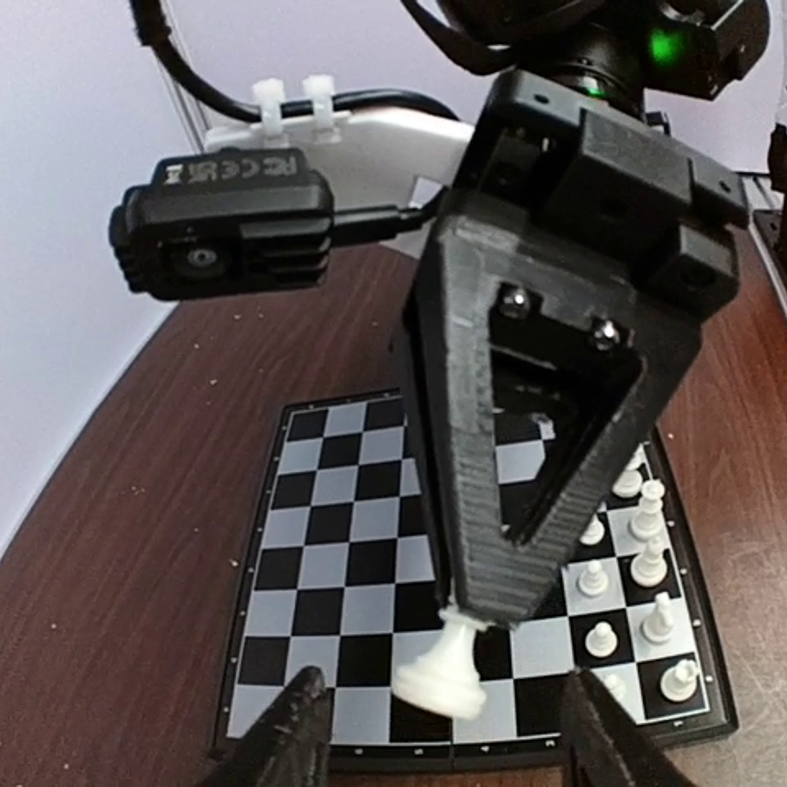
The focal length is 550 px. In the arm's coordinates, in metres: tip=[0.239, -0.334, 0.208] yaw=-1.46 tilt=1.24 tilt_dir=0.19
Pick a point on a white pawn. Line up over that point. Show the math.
White pawn: pixel (650, 564)
Spot straight below the gripper: (458, 709)
Error right in the picture ≈ 0.074 m
Error up in the picture ≈ 0.113 m
Picture right, in the arm's axes = (cos(yaw), sin(yaw)) = (cos(-1.46), sin(-1.46)) = (0.111, -0.994)
Picture up, in the arm's axes = (-sin(yaw), cos(yaw)) = (0.994, 0.111)
Move = error right × picture right + error up × picture up = 0.074 × (0.111, -0.994) + 0.113 × (0.994, 0.111) = (0.121, -0.061) m
Goal = tip + move = (0.239, -0.334) + (0.121, -0.061) = (0.360, -0.395) m
Length of the move = √(0.121² + (-0.061)²) = 0.136 m
Lined up before moving (within 0.02 m)? 0.136 ≥ 0.02, so no
